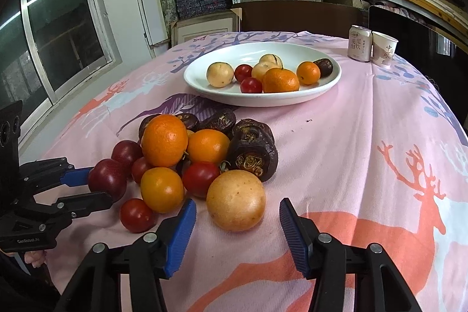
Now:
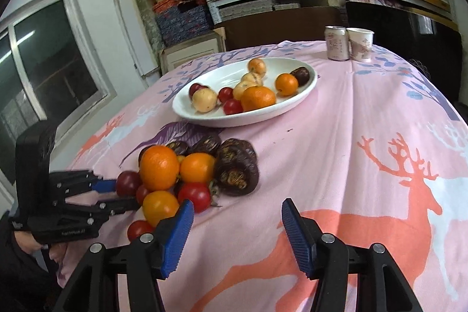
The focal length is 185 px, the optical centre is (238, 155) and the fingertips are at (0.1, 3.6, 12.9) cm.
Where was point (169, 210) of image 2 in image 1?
[172, 191]
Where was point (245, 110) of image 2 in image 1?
[265, 91]
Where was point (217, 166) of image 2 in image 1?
[233, 147]
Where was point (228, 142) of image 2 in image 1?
[244, 122]
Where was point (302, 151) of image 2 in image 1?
[322, 145]
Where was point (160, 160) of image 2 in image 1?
[169, 131]
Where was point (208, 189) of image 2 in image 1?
[218, 171]
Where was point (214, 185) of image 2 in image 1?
[225, 167]
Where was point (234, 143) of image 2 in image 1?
[252, 124]
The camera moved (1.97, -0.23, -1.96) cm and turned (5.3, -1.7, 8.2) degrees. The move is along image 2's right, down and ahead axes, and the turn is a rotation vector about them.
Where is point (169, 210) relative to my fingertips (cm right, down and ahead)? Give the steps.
Match in image 1: (172, 191)
Lens distortion: too large to triangulate
Depth by eye ≈ 14.9 cm
Right of the camera ≈ -6.0 cm
Down from the camera ≈ 4.8 cm
From the fingertips = (right, down, depth) - fingertips = (-6.0, 4.8, 14.9) - (0.1, 3.6, 12.9) = (-6.1, 1.2, 2.0) cm
Between the fingers? no
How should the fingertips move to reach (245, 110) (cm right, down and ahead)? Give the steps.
Match in image 1: (265, 91)
Lens distortion: small
Corrected for the turn = (265, 91) rotated by (-5.3, 1.7, -8.2) degrees = (262, 106)
Parallax in x = 262 - 245 = 17 px
Pixels from centre = 262 - 238 = 24 px
Depth = (focal length · move right - pixels from centre · move ahead) / parallax = (185 · 1.97 - 24 · (-1.96)) / 17 = (364.45 - (-47.04)) / 17 = 411.49 / 17 = 24.2 cm
Right of the camera = (x - centre x) · depth / focal length = (245 - 238) · 24.2 / 185 = 0.9 cm
Down from the camera = (y - centre y) · depth / focal length = (110 - 155) · 24.2 / 185 = -5.9 cm
From the fingertips = (right, down, depth) - fingertips = (0.9, -5.9, 24.2) - (0.1, 3.6, 12.9) = (0.8, -9.5, 11.3) cm
Between the fingers? no
